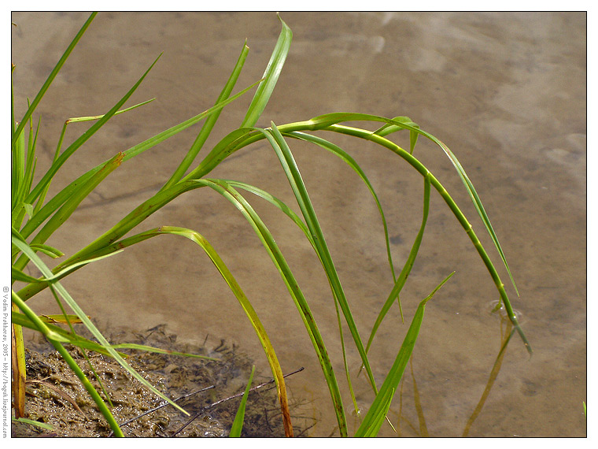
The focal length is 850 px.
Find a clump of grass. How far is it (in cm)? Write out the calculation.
Pixel: (196, 179)
Edge pixels: (15, 214), (503, 254)
Size in pixels = sqrt((503 - 15)**2 + (254 - 214)**2) = 490 px
Actual size ~ 57.8 cm
Depth = focal length * actual size / size in pixels = 850 * 57.8 / 490 = 100.3 cm
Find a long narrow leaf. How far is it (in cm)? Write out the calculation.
Pixel: (318, 236)
Edge pixels: (273, 123), (374, 390)
Size in pixels = sqrt((374 - 273)**2 + (390 - 123)**2) = 285 px
Actual size ~ 29.5 cm
Depth = focal length * actual size / size in pixels = 850 * 29.5 / 285 = 88.0 cm
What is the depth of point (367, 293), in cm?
143.0
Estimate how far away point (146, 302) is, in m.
1.360
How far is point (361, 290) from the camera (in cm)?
143.6
